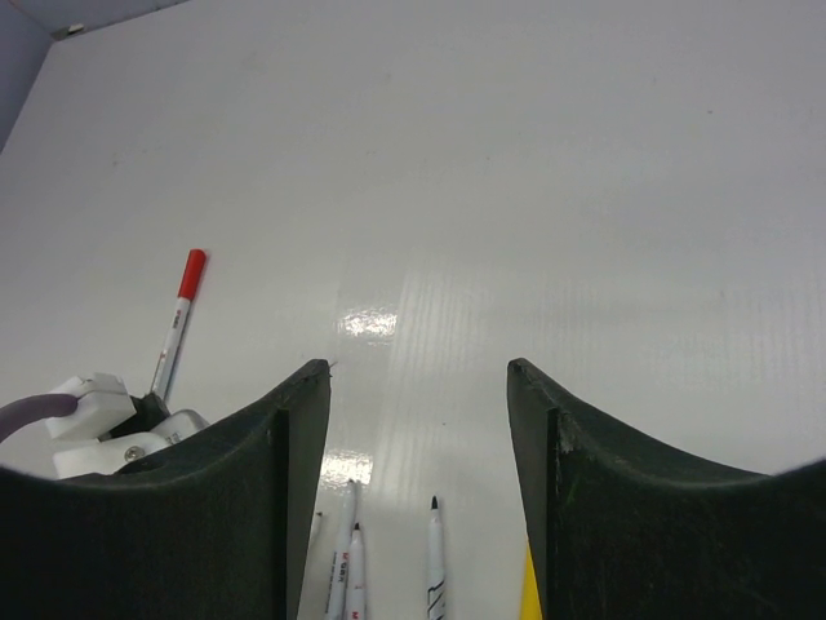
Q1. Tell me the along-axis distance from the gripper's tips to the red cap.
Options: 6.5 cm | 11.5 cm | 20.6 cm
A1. 20.6 cm

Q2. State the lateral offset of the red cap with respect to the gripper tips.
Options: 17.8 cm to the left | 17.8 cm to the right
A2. 17.8 cm to the left

